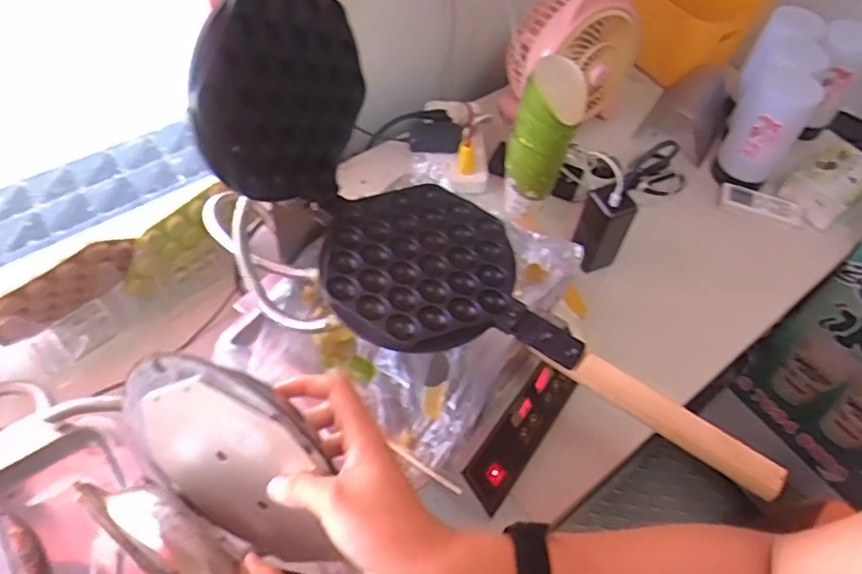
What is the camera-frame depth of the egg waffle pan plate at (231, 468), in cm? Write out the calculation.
Edges: (124, 388), (341, 556)
Actual size parallel to the image plane ≈ 19.4 cm
Size in pixels = √((341 − 124)² + (556 − 388)²) = 274 px
Focal length ≈ 630 px
Depth = focal length × actual size / size in pixels = 630 × 19.4 / 274 = 44.6 cm
